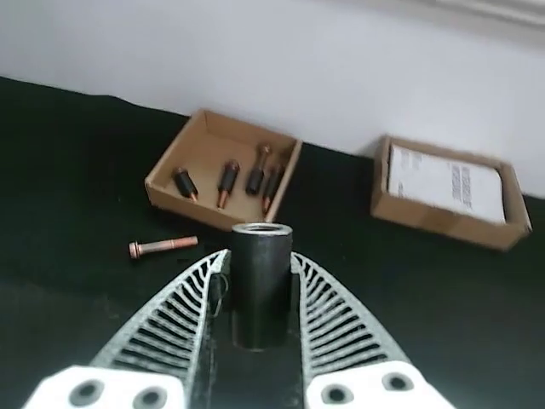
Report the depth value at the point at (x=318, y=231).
49.8cm
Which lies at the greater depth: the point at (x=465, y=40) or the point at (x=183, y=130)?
The point at (x=183, y=130)
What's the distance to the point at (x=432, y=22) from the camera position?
43.2cm
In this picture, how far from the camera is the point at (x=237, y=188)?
52.3cm
